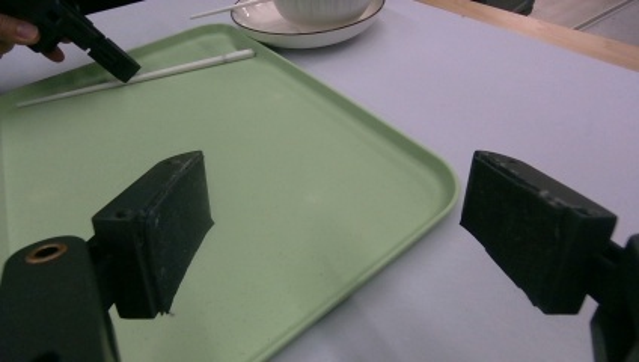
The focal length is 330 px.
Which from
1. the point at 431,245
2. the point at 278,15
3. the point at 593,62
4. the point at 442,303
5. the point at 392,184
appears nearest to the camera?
the point at 442,303

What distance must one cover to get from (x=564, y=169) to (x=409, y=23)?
263 mm

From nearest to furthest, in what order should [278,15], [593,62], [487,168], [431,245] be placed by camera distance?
[487,168], [431,245], [593,62], [278,15]

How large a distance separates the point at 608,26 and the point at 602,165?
1.86 metres

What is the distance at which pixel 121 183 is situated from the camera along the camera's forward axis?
0.24m

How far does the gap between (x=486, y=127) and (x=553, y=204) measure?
0.21 meters

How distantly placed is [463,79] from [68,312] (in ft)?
1.09

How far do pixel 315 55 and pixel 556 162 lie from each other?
25.0 centimetres

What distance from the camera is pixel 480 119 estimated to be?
266 mm

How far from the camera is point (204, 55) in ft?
1.24

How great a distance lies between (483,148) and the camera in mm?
243

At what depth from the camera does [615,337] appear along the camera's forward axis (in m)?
0.06

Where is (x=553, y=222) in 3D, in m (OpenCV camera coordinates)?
(0.050, 0.009, 0.069)

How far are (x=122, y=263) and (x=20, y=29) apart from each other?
336mm

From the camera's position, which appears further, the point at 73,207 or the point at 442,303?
the point at 73,207

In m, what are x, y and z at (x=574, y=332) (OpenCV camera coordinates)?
(0.119, 0.071, 0.152)

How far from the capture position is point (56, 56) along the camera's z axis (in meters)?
0.33

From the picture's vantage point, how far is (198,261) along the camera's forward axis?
0.637ft

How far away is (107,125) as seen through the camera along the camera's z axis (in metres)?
0.30

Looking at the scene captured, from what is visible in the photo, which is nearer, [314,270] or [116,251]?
[116,251]

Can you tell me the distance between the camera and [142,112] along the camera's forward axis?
12.08 inches

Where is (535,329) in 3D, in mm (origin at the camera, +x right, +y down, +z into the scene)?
(103, 71, 154)

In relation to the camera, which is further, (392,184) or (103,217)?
(392,184)
